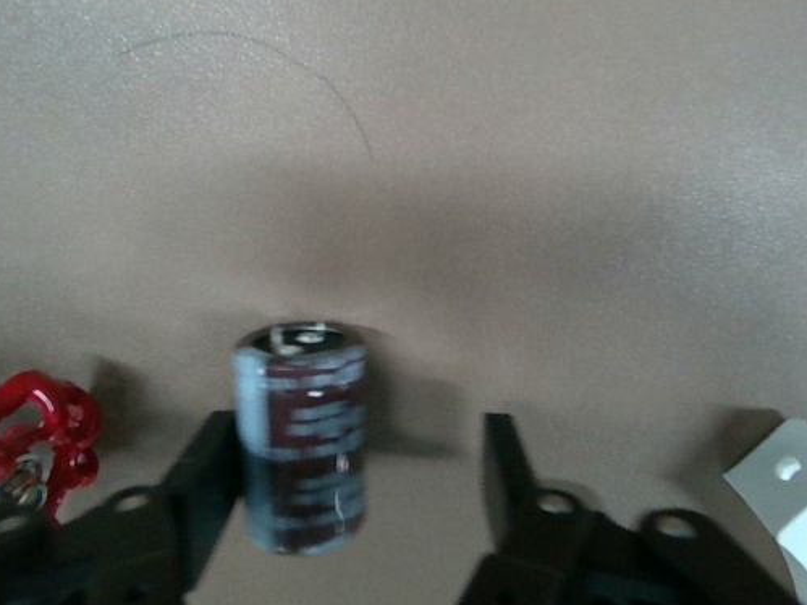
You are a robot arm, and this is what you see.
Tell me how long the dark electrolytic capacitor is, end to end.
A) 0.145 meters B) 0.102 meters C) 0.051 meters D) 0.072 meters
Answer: C) 0.051 meters
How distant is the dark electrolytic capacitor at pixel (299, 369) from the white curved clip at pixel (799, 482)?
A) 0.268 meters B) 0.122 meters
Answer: B) 0.122 meters
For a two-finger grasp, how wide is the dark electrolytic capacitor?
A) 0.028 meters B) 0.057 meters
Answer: A) 0.028 meters
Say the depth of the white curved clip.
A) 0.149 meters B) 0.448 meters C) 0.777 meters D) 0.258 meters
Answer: A) 0.149 meters
